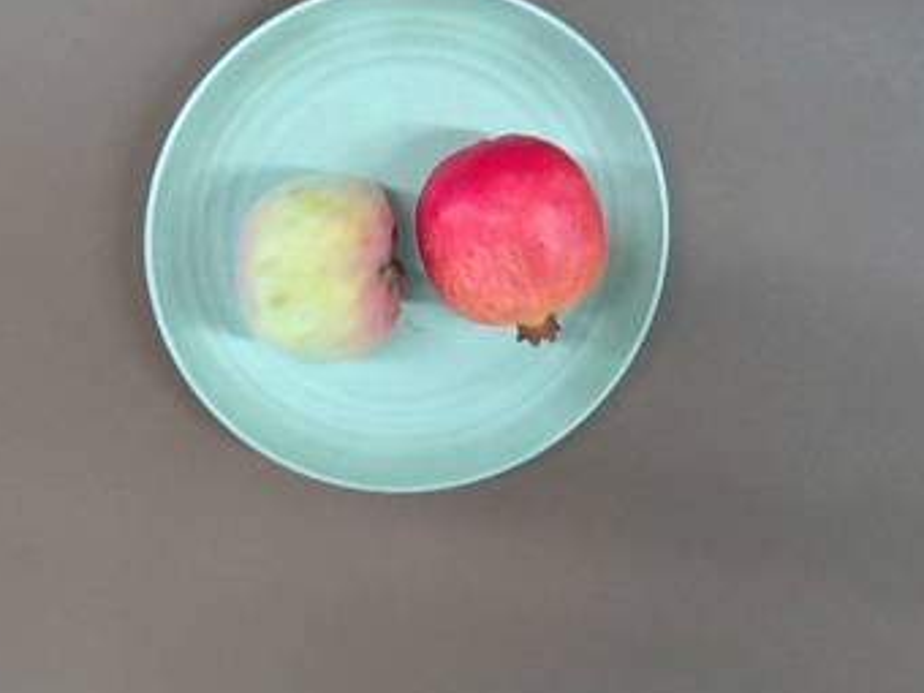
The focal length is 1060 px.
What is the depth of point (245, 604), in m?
0.540
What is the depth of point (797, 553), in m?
0.533
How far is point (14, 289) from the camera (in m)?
0.486
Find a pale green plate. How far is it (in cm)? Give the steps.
Position in the image: (379, 77)
Endpoints: (145, 235), (667, 235)
Size in pixels = 667 − 145 = 522 px
True size ≈ 22.7 cm
Distance from the camera = focal length × true size ÷ size in pixels = 1060 × 22.7 ÷ 522 = 46.1 cm
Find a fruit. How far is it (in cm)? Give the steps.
Position in the image: (512, 226)
Endpoints: (425, 188), (598, 274)
Size in pixels = √((598 − 425)² + (274 − 188)²) = 193 px
True size ≈ 7.6 cm
Distance from the camera = focal length × true size ÷ size in pixels = 1060 × 7.6 ÷ 193 = 41.7 cm
